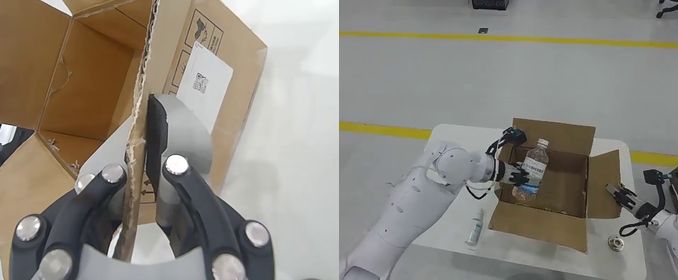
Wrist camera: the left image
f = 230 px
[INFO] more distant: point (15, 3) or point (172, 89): point (15, 3)
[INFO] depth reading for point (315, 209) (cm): 26.3
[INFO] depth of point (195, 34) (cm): 17.1
